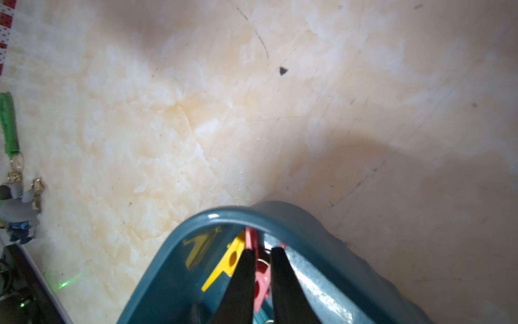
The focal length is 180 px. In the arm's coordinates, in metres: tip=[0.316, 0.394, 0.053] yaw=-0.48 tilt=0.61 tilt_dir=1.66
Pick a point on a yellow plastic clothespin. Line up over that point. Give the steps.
Yellow plastic clothespin: pixel (227, 265)
Spot straight below the gripper: (279, 237)
Gap right in the picture ≈ -0.035 m
Gap up in the picture ≈ -0.019 m
Picture right, in the arm's axes = (cos(yaw), sin(yaw)) = (cos(-0.48), sin(-0.48)) = (0.887, -0.462)
Picture up, in the arm's axes = (-sin(yaw), cos(yaw)) = (0.462, 0.887)
Move = gap right · picture right + gap up · picture up = -0.035 · (0.887, -0.462) + (-0.019) · (0.462, 0.887) = (-0.040, -0.001) m
Goal = tip + move = (0.316, 0.394) + (-0.040, -0.001) = (0.276, 0.393) m
Distance to move = √((-0.040)² + (-0.001)²) = 0.040 m
Lined up already (within 0.02 m)? 0.040 ≥ 0.02, so no
